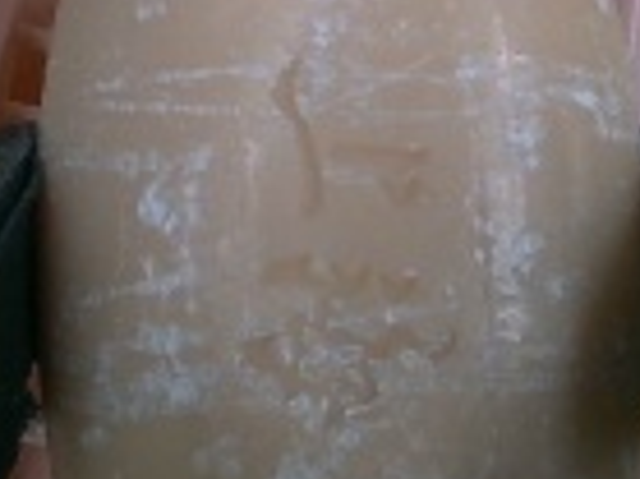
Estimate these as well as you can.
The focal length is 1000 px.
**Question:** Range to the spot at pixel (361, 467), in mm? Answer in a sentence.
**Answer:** The distance from the camera to the spot at pixel (361, 467) is 76 millimeters.

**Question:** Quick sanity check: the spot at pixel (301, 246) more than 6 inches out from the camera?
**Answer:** no

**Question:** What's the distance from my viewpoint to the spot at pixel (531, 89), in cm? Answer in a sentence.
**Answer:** Looking through the camera, the spot at pixel (531, 89) is about 8.0 centimeters away.

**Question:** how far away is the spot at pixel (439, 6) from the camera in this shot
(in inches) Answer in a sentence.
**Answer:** The spot at pixel (439, 6) appears at a camera distance of 3.1 inches.

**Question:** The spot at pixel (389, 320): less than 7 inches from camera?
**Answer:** yes

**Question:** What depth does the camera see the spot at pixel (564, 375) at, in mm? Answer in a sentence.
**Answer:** The z-distance from the camera to the spot at pixel (564, 375) is 80 millimeters.

